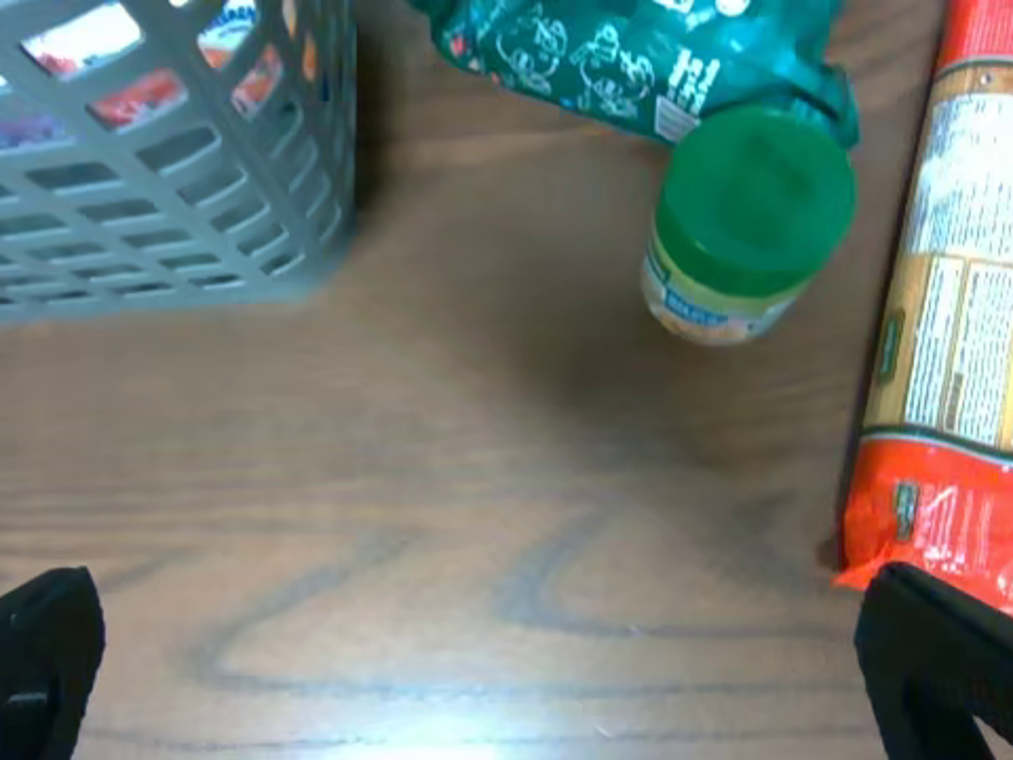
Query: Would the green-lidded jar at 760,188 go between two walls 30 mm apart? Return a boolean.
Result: False
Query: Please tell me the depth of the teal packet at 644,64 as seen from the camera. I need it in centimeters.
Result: 28.5 cm.
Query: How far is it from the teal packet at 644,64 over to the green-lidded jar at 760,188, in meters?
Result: 0.085 m.
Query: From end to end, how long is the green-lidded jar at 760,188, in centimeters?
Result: 9.5 cm.
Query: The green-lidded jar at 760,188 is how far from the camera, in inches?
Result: 9.4 in.
